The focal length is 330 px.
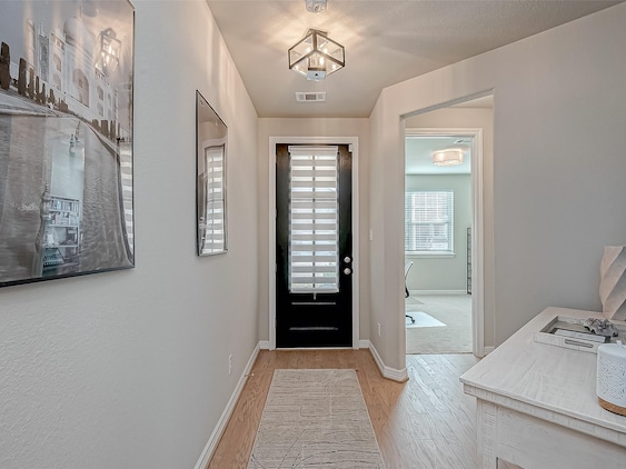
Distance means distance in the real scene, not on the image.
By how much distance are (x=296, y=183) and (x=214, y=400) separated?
90.6 inches

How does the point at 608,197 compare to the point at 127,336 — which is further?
the point at 608,197

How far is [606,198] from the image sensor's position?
1.93m

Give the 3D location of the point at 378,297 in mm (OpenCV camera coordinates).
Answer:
(624, 603, 3219)

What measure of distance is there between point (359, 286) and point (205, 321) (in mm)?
2154

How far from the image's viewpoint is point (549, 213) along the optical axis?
2.12 metres

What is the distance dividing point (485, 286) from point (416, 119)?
6.07ft

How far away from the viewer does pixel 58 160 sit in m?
0.69

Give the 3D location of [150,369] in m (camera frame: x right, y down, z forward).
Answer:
(-0.59, 0.49, 1.18)

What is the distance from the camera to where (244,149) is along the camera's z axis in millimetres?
2855

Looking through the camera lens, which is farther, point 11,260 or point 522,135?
point 522,135

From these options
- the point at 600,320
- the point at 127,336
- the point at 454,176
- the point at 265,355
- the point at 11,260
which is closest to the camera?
the point at 11,260

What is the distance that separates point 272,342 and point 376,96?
2.70m

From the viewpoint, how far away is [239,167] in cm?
269

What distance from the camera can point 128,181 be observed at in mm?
1002

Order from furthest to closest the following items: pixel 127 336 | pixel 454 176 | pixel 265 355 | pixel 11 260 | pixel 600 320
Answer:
pixel 454 176 > pixel 265 355 > pixel 600 320 > pixel 127 336 > pixel 11 260

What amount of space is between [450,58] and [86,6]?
2.39 metres

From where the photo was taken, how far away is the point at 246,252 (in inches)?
116

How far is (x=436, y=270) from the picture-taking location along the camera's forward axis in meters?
7.26

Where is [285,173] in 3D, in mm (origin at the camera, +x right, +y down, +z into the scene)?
(-308, -661, 3599)

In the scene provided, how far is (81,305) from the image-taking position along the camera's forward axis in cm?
82

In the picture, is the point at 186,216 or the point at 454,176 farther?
the point at 454,176

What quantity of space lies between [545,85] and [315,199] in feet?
6.92
